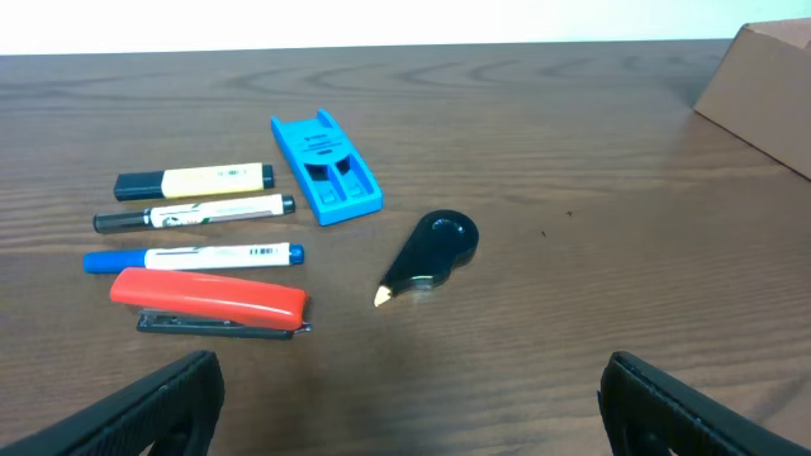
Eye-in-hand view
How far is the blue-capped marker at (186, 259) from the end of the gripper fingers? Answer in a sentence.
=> The distance separating the blue-capped marker at (186, 259) from the fingertips is 0.228 meters.
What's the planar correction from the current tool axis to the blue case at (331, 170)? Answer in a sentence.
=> The in-plane displacement from the gripper axis to the blue case at (331, 170) amounts to 0.063 meters to the left and 0.032 meters down.
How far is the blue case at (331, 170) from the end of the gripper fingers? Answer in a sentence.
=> The distance separating the blue case at (331, 170) from the fingertips is 0.258 meters.
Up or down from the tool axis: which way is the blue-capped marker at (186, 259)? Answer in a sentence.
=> To aim directly at the blue-capped marker at (186, 259), the end effector must shift, in its own frame, down.
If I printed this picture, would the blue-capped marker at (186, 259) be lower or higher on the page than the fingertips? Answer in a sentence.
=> In the picture, the blue-capped marker at (186, 259) appears higher than the fingertips.
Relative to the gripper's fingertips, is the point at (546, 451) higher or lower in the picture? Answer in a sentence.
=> In the picture, the point at (546, 451) appears lower than the gripper's fingertips.
